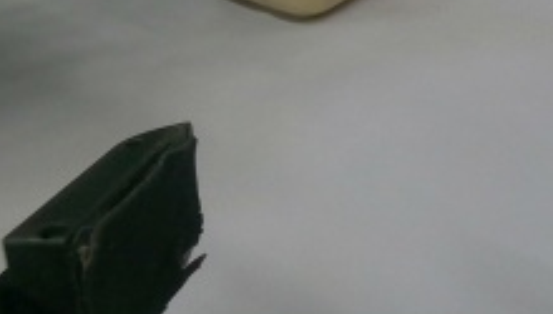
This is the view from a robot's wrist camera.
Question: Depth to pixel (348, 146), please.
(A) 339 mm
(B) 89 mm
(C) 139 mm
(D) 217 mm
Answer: D

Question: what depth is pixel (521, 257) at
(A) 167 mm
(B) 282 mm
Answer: A

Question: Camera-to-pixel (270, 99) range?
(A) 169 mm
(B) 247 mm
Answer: B

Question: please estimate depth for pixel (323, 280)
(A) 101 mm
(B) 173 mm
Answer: B

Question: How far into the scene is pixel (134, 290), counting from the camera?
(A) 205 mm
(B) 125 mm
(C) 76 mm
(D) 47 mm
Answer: C

